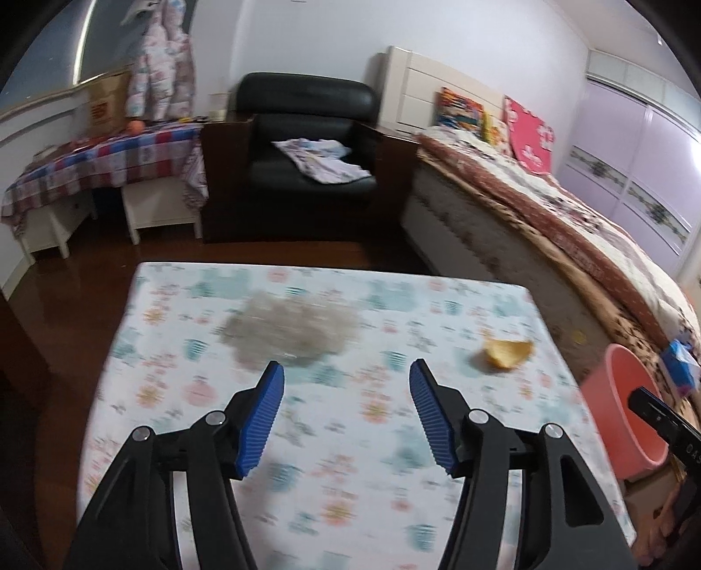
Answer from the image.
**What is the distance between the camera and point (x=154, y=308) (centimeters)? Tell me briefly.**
About 21.5 cm.

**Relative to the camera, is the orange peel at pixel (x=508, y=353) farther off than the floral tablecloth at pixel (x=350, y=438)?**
Yes

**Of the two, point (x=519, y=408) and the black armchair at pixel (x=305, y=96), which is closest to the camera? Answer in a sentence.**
That's point (x=519, y=408).

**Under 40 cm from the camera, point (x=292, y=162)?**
No

